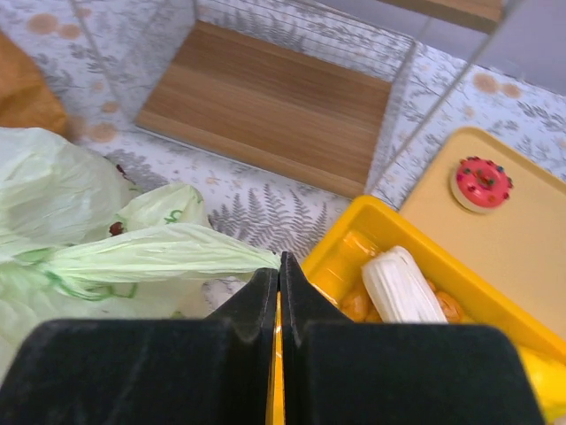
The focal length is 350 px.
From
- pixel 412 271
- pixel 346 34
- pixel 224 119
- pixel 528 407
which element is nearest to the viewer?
pixel 528 407

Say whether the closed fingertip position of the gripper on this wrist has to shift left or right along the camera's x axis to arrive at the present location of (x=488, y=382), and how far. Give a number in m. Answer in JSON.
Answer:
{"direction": "right", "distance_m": 0.020}

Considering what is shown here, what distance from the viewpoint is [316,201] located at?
16.31 inches

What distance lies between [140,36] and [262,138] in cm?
24.1

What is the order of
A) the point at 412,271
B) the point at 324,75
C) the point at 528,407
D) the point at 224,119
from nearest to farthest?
the point at 528,407 → the point at 412,271 → the point at 224,119 → the point at 324,75

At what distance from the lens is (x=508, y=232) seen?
0.420 m

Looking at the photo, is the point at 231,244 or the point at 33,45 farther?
the point at 33,45

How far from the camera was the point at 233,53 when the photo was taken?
0.470m

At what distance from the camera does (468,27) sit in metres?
0.189

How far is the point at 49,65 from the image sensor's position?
0.449 metres

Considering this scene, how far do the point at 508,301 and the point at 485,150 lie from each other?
0.221 metres

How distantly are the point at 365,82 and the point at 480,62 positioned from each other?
0.712 feet

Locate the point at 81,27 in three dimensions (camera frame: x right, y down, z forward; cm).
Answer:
(-28.0, -26.2, 47.7)

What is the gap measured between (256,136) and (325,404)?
0.412m

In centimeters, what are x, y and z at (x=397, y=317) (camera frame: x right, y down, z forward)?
(10.3, 9.1, 31.1)

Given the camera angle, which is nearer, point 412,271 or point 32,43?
point 412,271

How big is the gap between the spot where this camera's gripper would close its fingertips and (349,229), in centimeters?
24.4

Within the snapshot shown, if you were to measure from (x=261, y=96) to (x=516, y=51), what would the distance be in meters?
0.389

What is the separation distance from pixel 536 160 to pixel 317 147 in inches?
12.15

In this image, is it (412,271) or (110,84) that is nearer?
(412,271)

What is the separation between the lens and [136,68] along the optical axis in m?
0.460

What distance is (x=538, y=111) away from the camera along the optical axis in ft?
1.653

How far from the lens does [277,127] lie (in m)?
0.432

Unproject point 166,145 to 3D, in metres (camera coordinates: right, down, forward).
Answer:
(-0.142, -0.086, 0.422)

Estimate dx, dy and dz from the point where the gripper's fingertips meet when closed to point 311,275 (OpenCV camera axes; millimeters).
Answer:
(30, 40, 196)

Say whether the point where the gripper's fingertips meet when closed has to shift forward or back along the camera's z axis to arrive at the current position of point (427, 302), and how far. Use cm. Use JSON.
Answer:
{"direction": "forward", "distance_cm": 16.7}

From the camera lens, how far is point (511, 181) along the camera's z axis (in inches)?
16.30
